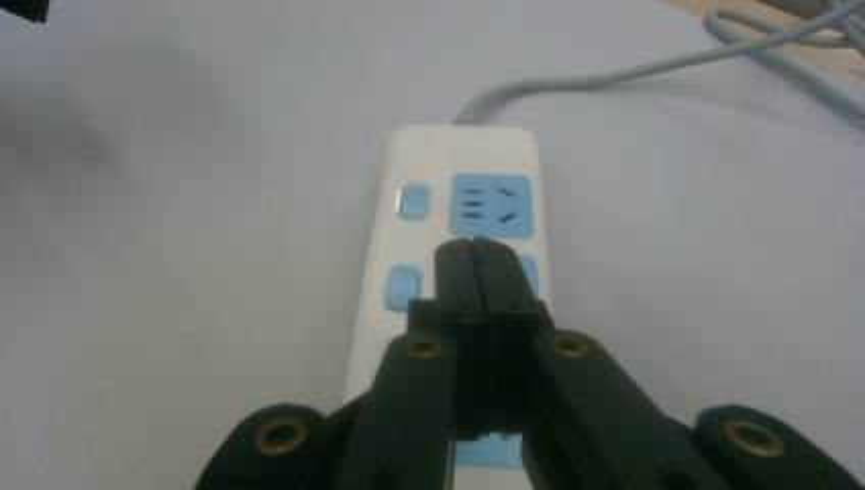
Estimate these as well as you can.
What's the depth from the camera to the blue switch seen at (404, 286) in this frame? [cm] 16.6cm.
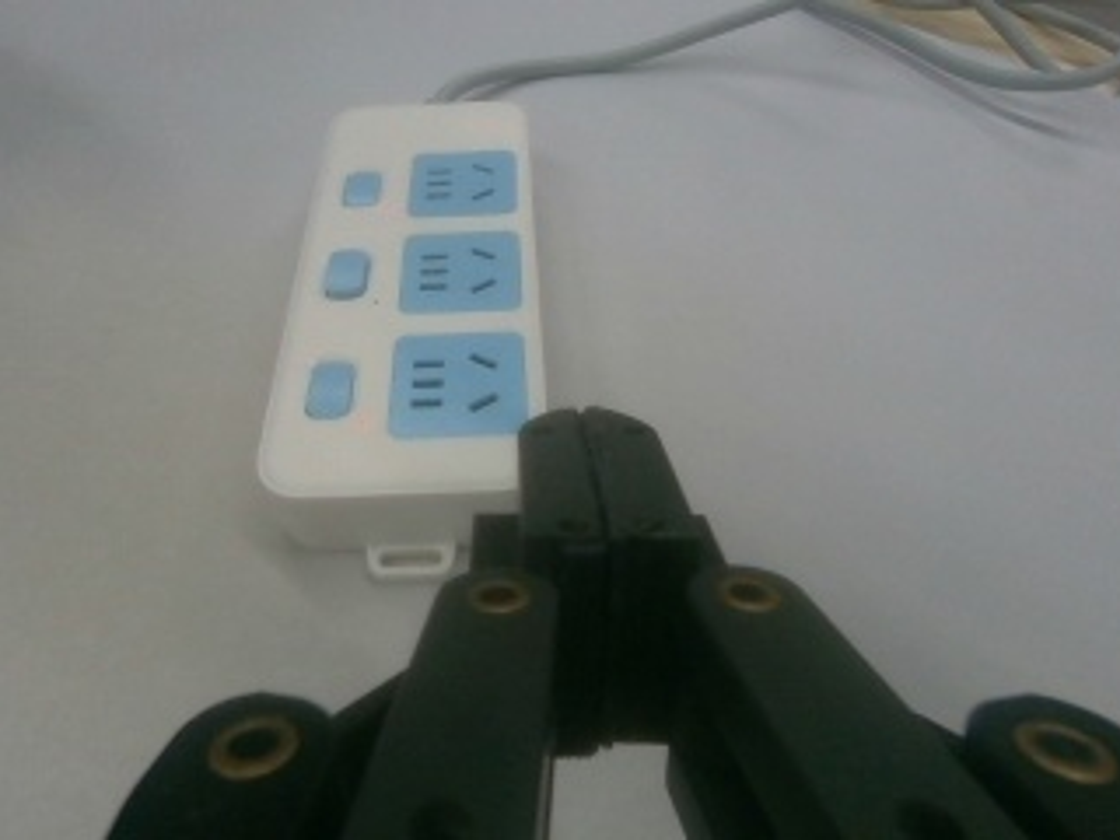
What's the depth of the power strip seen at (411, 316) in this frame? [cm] 21.0cm.
